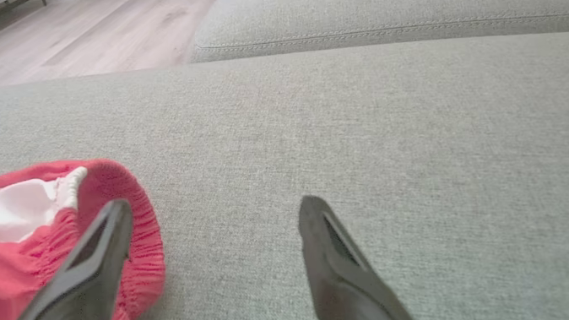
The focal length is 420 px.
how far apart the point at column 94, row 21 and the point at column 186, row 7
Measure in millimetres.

About 523 mm, straight-line.

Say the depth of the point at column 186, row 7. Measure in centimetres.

I'd estimate 206.0 cm.

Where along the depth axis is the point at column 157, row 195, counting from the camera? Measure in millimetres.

Depth: 223 mm.

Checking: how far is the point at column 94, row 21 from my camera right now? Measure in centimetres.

Depth: 211.4 cm.

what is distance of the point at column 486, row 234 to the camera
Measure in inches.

Roughly 7.4 in from the viewpoint.

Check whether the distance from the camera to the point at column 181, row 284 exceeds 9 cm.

yep

